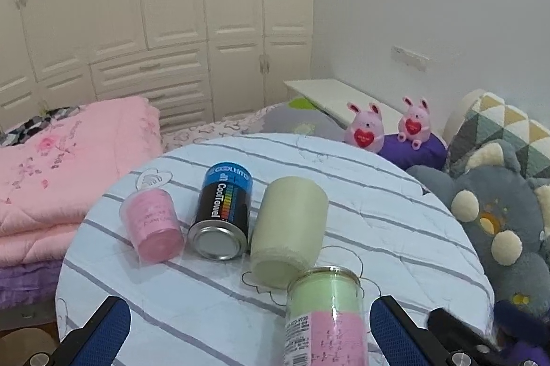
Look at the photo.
**Question:** Thinking about the pink-and-green cup at 323,353, would the pale green cup at 289,233 need to go farther away from the camera or closer to the camera to end up in the same spot?
**Answer:** closer

**Question:** Imagine the robot picked up the small pink cup at 154,226 and placed it at the pink-and-green cup at 323,353. Would it have moved the object closer to the camera or farther from the camera?
**Answer:** closer

**Question:** Taking the small pink cup at 154,226 as the fixed target, in which direction, right or left, must the pale green cup at 289,233 travel within the frame?
**Answer:** left

**Question:** Compared to the small pink cup at 154,226, is the pink-and-green cup at 323,353 more to the left or to the right in this photo?
**Answer:** right

